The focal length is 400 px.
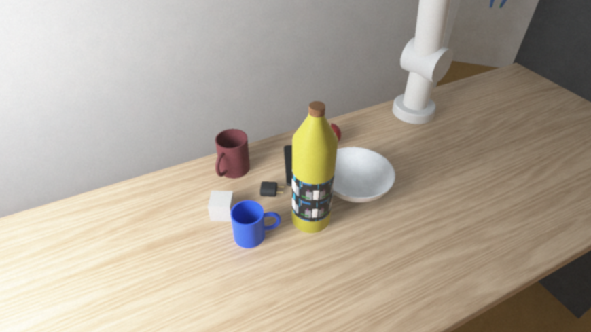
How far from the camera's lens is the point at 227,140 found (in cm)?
103.4

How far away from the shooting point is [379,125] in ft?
3.93

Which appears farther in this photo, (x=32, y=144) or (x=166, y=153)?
(x=166, y=153)

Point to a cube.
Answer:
(221, 206)

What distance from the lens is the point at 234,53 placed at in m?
1.33

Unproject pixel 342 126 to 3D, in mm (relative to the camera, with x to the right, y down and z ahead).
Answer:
(141, -117, 1193)

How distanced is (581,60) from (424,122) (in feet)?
1.92

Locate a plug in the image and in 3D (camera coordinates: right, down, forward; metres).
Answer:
(270,189), at (-0.061, 0.056, 0.964)

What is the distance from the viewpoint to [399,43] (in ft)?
5.42

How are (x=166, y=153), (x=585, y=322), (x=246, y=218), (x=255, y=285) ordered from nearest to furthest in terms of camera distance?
(x=255, y=285), (x=246, y=218), (x=166, y=153), (x=585, y=322)

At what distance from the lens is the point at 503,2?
1244 mm

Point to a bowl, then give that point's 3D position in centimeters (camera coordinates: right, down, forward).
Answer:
(361,174), at (17.1, 2.3, 103.3)

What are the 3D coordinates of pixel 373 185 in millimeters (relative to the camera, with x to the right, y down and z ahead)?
(195, 49, 1004)

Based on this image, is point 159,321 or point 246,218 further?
point 246,218

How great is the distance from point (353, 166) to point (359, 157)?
0.03 meters

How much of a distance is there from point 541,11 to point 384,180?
907mm

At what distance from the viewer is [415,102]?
3.883 ft

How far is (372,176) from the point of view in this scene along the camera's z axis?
1024mm

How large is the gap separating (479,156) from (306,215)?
0.55m

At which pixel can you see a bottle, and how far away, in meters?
(313,170), 0.768 meters

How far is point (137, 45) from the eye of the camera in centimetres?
117.2
